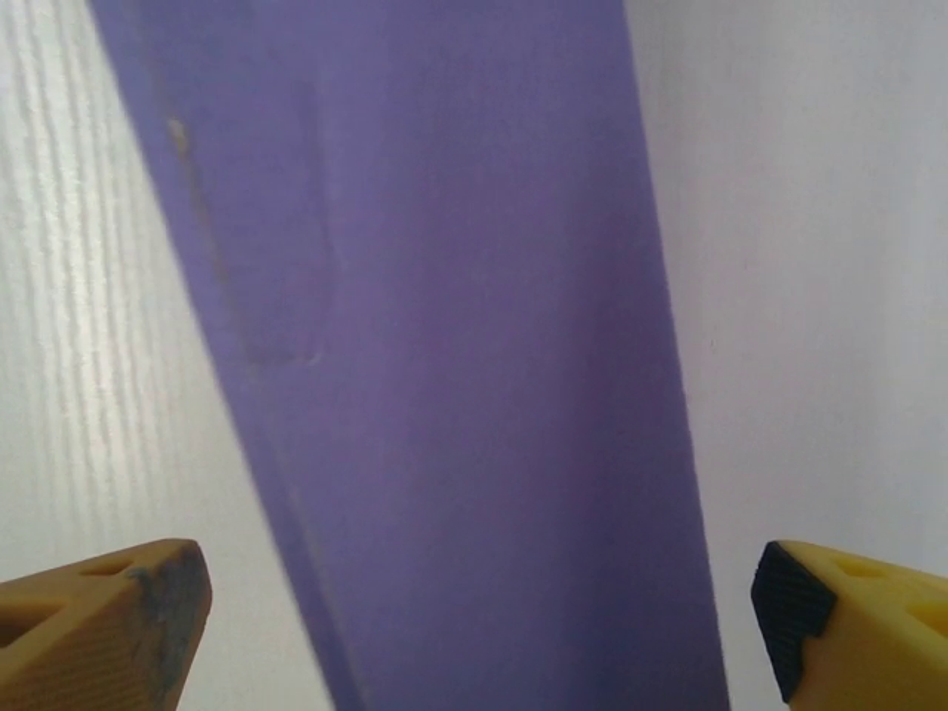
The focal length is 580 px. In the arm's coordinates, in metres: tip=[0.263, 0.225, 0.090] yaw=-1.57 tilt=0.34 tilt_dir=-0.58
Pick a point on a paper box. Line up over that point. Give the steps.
Paper box: at (446, 371)
Where the gripper would land: (432, 434)
Gap right in the picture ≈ 0.004 m
Gap up in the picture ≈ 0.018 m
Picture right, in the arm's axes = (cos(yaw), sin(yaw)) = (cos(-1.57), sin(-1.57)) = (0.001, -1.000)
Picture up, in the arm's axes = (-sin(yaw), cos(yaw)) = (1.000, 0.001)
Move = gap right · picture right + gap up · picture up = 0.004 · (0.001, -1.000) + 0.018 · (1.000, 0.001) = (0.018, -0.004) m
Target = tip + move = (0.263, 0.225) + (0.018, -0.004) = (0.281, 0.221) m
Distance to move = √(0.018² + (-0.004)²) = 0.018 m
Lined up already (within 0.02 m)? 0.018 < 0.02, so yes
